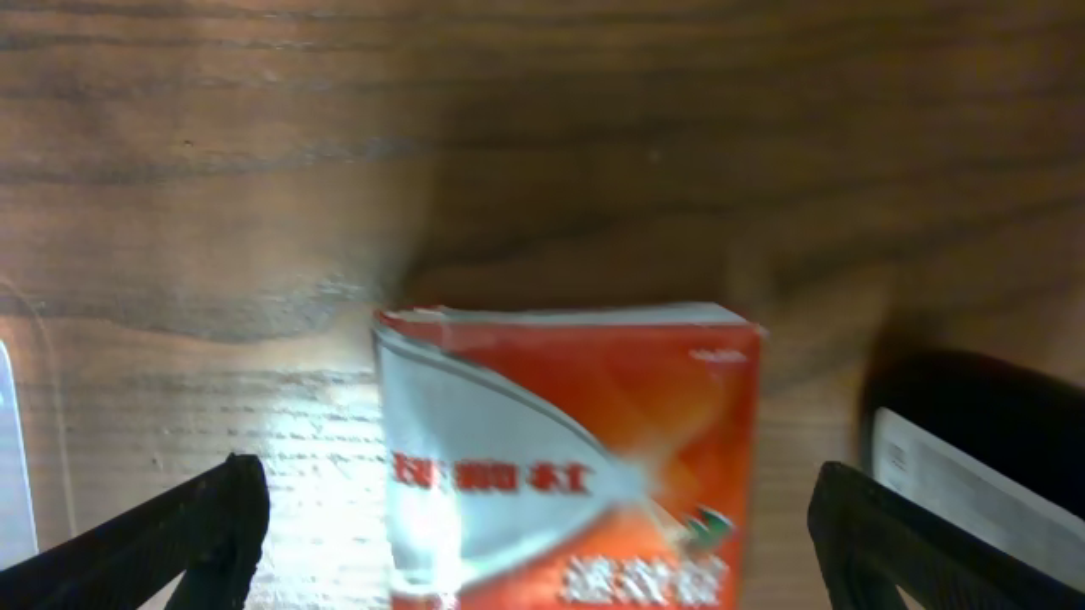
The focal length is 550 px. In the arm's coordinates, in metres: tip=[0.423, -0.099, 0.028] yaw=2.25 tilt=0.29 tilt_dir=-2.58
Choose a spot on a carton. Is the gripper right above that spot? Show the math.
Carton: pixel (568, 465)
Going straight down, the gripper lands at: (535, 488)
Error right in the picture ≈ 0.006 m
Error up in the picture ≈ 0.004 m
Picture right, in the arm's axes = (cos(yaw), sin(yaw)) = (cos(2.25), sin(2.25)) = (-0.628, 0.778)
Picture up, in the arm's axes = (-sin(yaw), cos(yaw)) = (-0.778, -0.628)
Move = error right × picture right + error up × picture up = 0.006 × (-0.628, 0.778) + 0.004 × (-0.778, -0.628) = (-0.007, 0.002) m
Target = tip + move = (0.423, -0.099) + (-0.007, 0.002) = (0.416, -0.097) m
Length of the move = √((-0.007)² + 0.002²) = 0.007 m
Lined up (within 0.02 m)? 0.007 < 0.02, so yes
